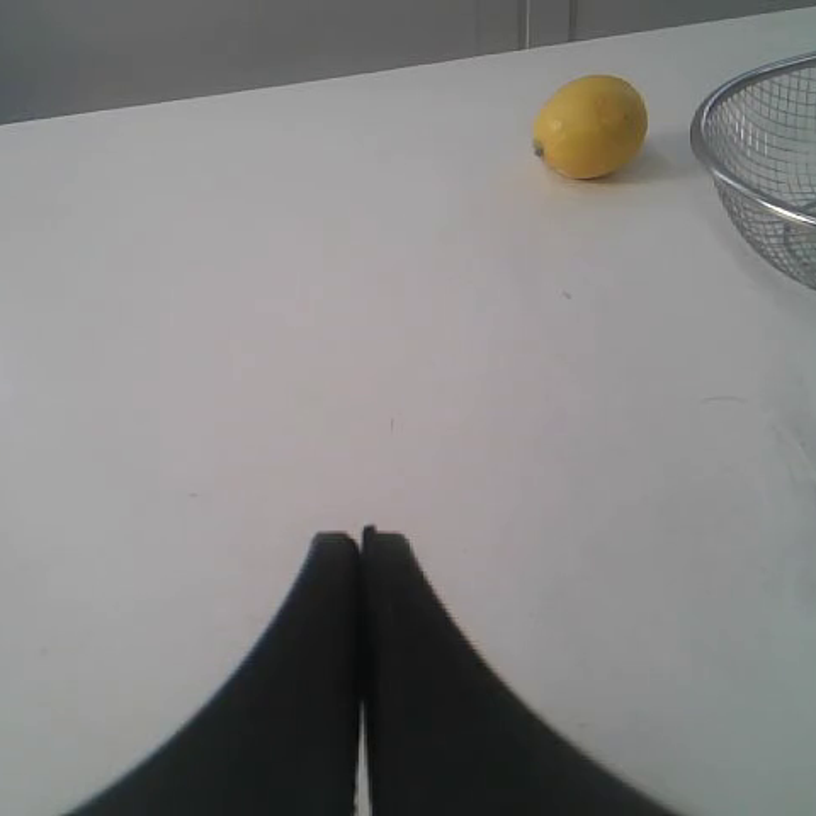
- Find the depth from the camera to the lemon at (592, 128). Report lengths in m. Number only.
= 0.463
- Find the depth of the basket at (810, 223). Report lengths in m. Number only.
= 0.325
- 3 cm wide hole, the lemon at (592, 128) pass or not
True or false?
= False
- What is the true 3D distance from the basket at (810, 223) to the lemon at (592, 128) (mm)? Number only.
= 163
